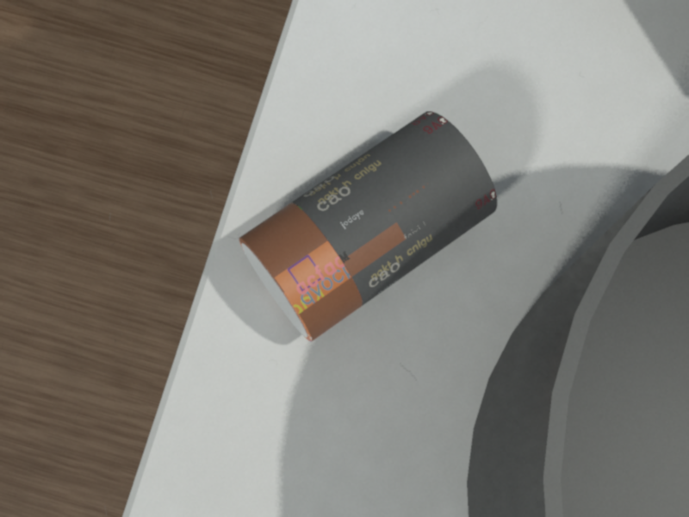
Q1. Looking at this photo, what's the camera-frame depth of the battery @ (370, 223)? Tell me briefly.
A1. 24.0 centimeters.

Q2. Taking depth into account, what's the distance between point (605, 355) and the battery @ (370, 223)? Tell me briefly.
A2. roughly 7.7 centimeters

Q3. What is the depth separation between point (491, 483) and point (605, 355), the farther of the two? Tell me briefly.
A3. Around 4.5 centimeters, I think.

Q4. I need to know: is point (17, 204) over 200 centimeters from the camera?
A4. nope

